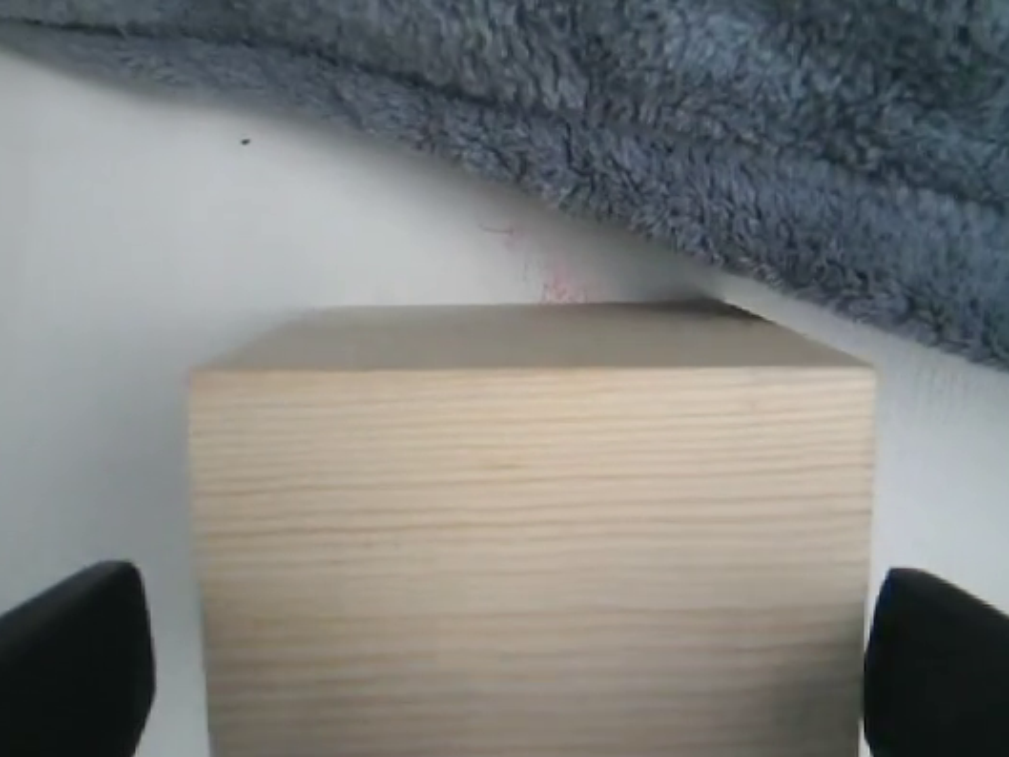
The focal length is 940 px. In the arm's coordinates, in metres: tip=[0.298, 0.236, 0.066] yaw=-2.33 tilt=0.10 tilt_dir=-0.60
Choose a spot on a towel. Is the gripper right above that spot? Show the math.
Towel: pixel (748, 136)
Going straight down, the gripper lands at: (509, 685)
Error right in the image ≈ 0.032 m
Error up in the image ≈ 0.069 m
Image right, in the arm's axes = (cos(yaw), sin(yaw)) = (cos(-2.33), sin(-2.33)) = (-0.688, -0.725)
Image up, in the arm's axes = (-sin(yaw), cos(yaw)) = (0.725, -0.688)
Move = error right * image right + error up * image up = 0.032 * (-0.688, -0.725) + 0.069 * (0.725, -0.688) = (0.028, -0.071) m
New position = tip + move = (0.298, 0.236) + (0.028, -0.071) = (0.326, 0.165) m
Length of the move = sqrt(0.028^2 + (-0.071)^2) = 0.076 m
Lined up (within 0.02 m)? 0.076 >= 0.02, so no
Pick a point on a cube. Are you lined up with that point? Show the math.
Cube: pixel (533, 613)
Going straight down, the gripper lands at: (509, 685)
Error right in the image ≈ 0.003 m
Error up in the image ≈ 0.015 m
Image right, in the arm's axes = (cos(yaw), sin(yaw)) = (cos(-2.33), sin(-2.33)) = (-0.688, -0.725)
Image up, in the arm's axes = (-sin(yaw), cos(yaw)) = (0.725, -0.688)
Move = error right * image right + error up * image up = 0.003 * (-0.688, -0.725) + 0.015 * (0.725, -0.688) = (0.009, -0.012) m
New position = tip + move = (0.298, 0.236) + (0.009, -0.012) = (0.307, 0.224) m
Length of the move = sqrt(0.009^2 + (-0.012)^2) = 0.015 m
Lined up (within 0.02 m)? 0.015 < 0.02, so yes
